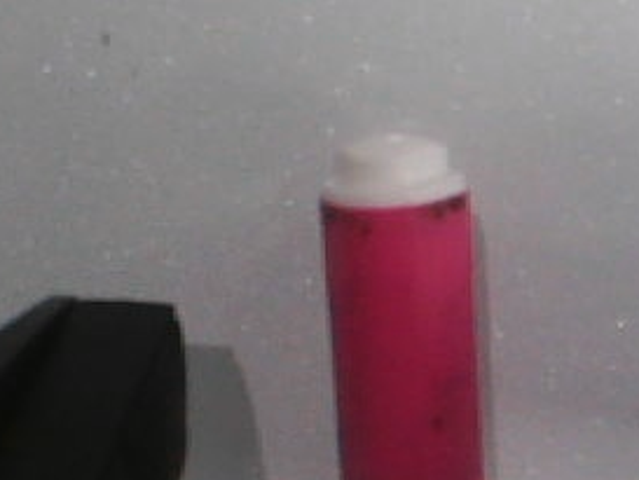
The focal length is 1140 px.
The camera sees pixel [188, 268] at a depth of 136 millimeters.
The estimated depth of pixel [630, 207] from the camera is 125 millimeters.
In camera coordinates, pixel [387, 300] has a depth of 117 millimeters.
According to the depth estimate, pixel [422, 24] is 126 millimeters from the camera.
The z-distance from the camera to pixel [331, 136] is 130 millimeters.
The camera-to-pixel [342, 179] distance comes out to 121 millimeters.
